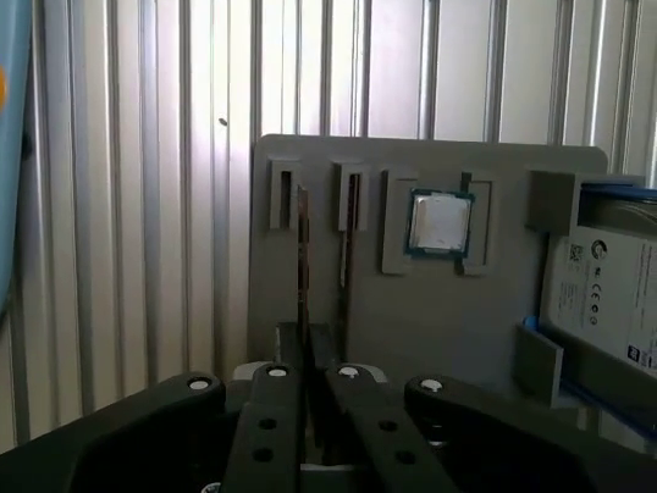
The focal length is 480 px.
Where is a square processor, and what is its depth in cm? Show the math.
Location: (439, 225)
Edge pixels: (436, 256), (442, 192)
Apparent size = √((442 - 436)² + (256 - 192)²) = 64 px
True size ≈ 3.6 cm
Depth = focal length × true size / apparent size = 480 × 3.6 / 64 = 27.0 cm
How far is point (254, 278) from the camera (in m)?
0.28
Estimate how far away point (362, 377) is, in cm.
11.7
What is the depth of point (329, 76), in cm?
27.3
